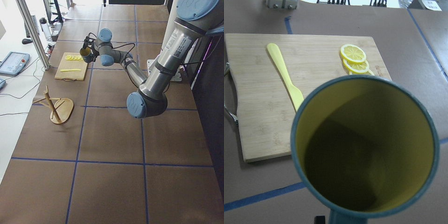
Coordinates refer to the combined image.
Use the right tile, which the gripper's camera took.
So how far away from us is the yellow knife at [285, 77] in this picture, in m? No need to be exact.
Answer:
~0.39 m
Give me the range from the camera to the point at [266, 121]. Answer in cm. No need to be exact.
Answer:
~34 cm
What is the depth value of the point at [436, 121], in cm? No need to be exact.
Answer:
~51 cm
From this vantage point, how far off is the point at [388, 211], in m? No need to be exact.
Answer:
~0.10 m
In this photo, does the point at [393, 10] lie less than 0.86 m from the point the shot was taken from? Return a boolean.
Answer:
true
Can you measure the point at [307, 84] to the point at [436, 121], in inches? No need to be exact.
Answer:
~12 in
